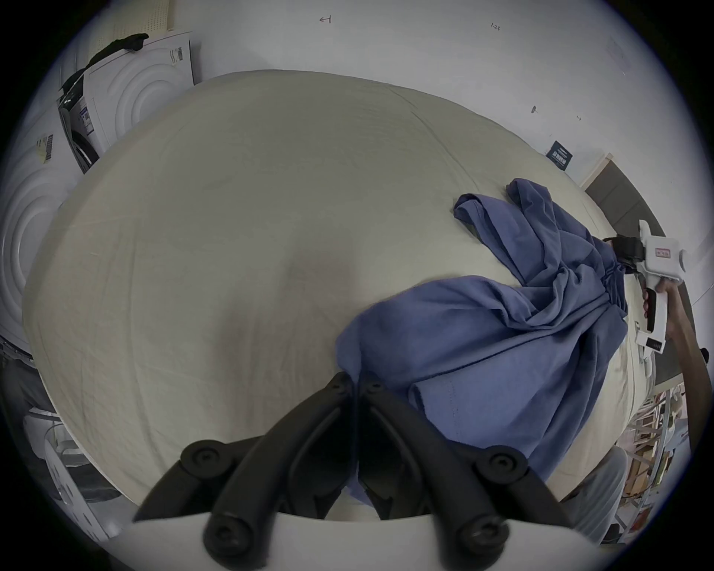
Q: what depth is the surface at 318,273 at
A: 134 millimeters.
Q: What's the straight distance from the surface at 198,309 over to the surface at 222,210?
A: 86 millimeters.
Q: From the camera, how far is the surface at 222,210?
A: 145 millimeters.
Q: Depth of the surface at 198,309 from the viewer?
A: 110 millimeters.
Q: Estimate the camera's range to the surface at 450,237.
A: 169 millimeters.
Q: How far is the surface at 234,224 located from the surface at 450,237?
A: 177 millimeters.
